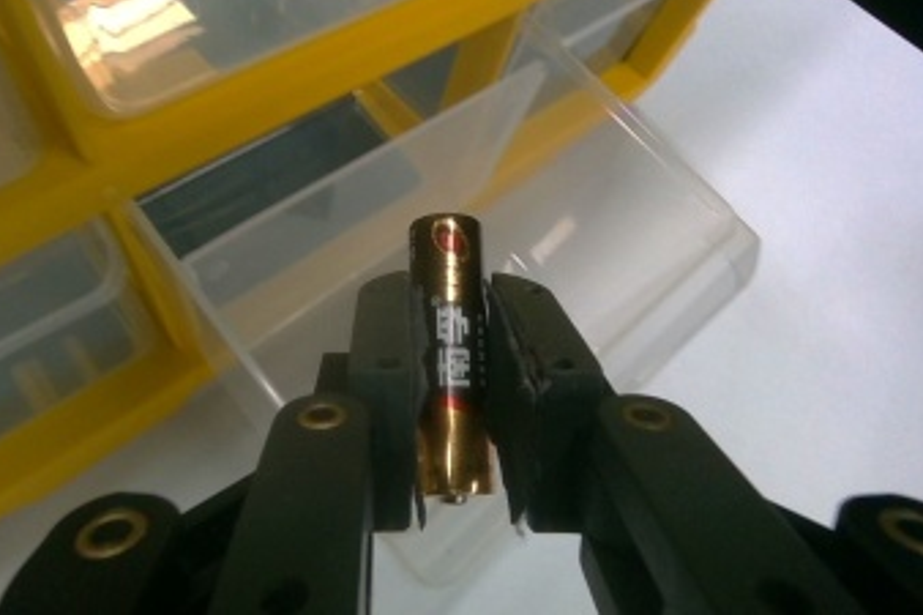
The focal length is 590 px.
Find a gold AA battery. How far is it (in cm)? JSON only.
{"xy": [443, 233], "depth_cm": 10.0}
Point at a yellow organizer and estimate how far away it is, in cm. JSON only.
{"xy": [36, 86], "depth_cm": 9.1}
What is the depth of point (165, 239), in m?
0.211
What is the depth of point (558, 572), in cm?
20.2
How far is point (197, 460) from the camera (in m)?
0.196
